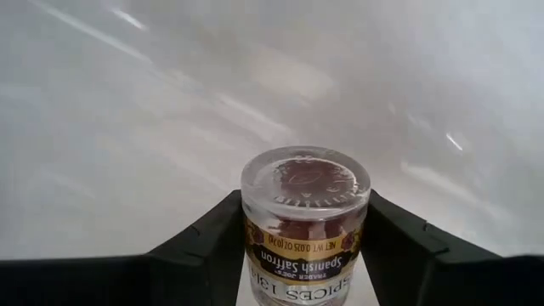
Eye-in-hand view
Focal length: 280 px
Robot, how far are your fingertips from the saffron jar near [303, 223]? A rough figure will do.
About 0.04 m.
